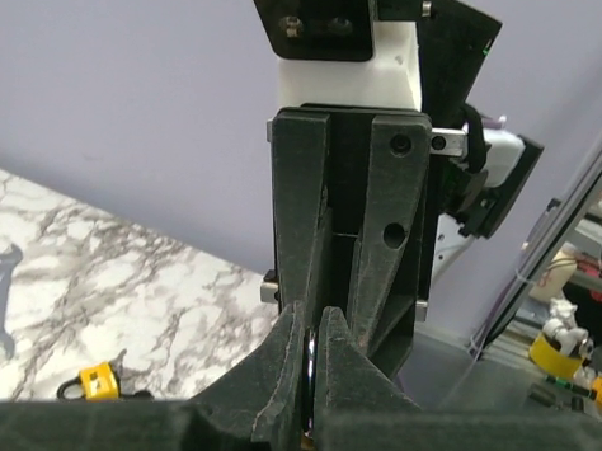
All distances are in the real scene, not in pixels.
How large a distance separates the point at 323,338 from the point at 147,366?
24.44 inches

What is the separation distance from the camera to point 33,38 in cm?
84.2

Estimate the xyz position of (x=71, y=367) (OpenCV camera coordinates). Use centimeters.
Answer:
(-29.0, 18.1, 63.9)

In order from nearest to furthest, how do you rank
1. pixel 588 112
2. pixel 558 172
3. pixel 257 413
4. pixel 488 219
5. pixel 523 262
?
pixel 257 413
pixel 488 219
pixel 588 112
pixel 558 172
pixel 523 262

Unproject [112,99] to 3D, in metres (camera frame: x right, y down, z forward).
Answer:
(-0.313, -0.208, 0.863)

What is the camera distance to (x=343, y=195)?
203 mm

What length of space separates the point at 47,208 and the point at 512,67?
0.78m

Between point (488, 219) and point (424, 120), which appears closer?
point (424, 120)

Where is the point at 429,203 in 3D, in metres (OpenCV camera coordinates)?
(0.055, -0.009, 0.210)

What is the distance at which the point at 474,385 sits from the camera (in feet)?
2.73

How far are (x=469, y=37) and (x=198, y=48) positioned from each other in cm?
62.4

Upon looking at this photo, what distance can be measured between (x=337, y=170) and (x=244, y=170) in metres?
0.68

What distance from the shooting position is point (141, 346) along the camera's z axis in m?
0.70

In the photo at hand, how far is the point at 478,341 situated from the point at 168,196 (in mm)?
630

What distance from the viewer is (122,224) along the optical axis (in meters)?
0.91

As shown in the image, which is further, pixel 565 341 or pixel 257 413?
pixel 565 341

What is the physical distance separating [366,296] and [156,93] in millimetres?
753

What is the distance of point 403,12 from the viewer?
0.603 ft

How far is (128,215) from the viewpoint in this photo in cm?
96.6

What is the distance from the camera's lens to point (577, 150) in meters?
0.73

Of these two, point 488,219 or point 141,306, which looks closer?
point 488,219

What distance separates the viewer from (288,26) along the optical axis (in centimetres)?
18.7

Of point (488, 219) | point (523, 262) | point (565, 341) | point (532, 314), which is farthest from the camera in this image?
point (532, 314)
